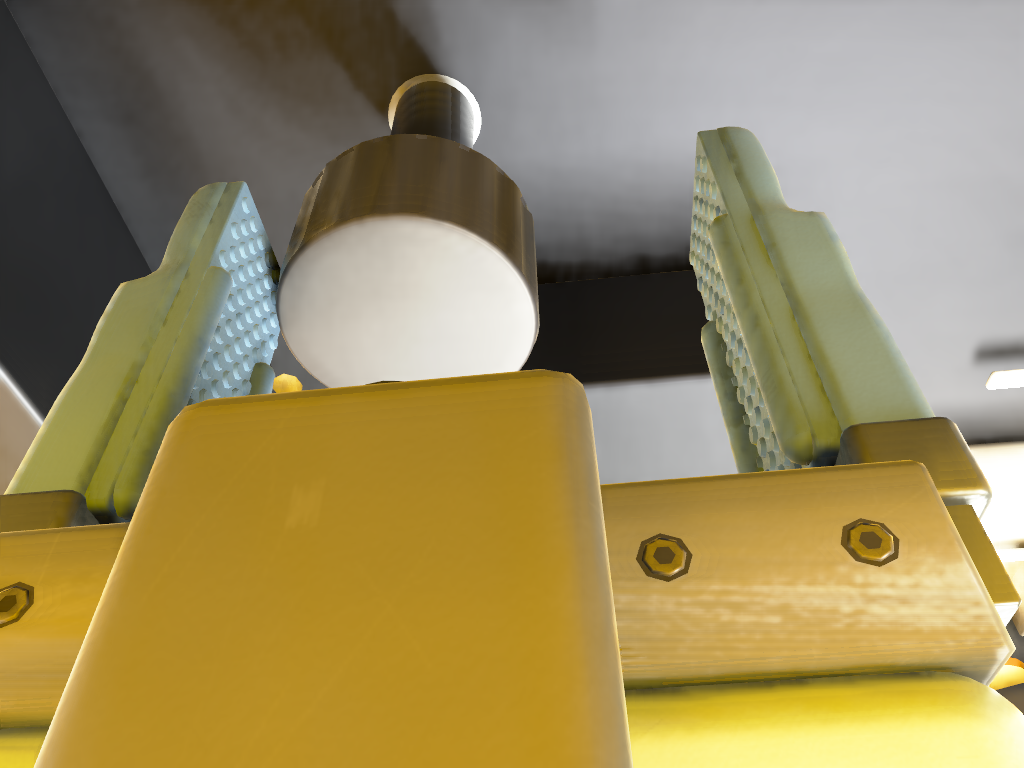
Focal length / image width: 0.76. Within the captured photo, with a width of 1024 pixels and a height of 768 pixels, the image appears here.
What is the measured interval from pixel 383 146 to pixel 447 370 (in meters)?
0.05

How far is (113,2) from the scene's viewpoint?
197 mm

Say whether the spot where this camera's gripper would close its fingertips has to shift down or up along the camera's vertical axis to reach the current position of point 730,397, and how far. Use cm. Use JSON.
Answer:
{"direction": "down", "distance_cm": 3.5}

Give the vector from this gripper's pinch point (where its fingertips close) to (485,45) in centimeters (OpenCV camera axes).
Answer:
(0.0, -5.6, 5.0)

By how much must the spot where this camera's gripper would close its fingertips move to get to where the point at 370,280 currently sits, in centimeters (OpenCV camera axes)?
(-2.0, 1.3, -0.6)

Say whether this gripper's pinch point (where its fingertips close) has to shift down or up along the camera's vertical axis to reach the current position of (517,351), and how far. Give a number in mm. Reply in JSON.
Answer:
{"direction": "down", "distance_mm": 26}

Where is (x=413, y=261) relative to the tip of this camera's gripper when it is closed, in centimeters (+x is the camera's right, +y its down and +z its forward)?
(-1.1, 1.0, -0.9)

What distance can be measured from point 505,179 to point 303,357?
5.6cm

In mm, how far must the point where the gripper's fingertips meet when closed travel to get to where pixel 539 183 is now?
85

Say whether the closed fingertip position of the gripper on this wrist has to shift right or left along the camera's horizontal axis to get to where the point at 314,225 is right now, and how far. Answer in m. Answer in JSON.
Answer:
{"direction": "left", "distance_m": 0.030}

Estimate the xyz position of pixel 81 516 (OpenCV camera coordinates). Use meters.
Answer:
(-0.052, 0.016, 0.094)

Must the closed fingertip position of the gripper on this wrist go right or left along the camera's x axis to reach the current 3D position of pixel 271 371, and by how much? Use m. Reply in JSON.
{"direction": "left", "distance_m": 0.037}

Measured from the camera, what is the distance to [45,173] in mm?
205

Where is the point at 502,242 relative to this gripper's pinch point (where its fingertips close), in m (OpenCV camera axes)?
(0.005, 0.006, -0.006)

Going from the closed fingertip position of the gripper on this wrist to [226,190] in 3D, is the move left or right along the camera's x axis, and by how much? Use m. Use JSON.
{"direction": "left", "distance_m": 0.046}

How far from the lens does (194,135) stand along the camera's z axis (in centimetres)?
22.2

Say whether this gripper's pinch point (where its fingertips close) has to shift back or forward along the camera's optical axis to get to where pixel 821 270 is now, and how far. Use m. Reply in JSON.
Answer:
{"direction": "back", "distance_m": 0.045}

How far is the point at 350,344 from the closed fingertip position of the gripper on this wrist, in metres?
0.04

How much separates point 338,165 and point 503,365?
53mm

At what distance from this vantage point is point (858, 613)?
2.51 inches
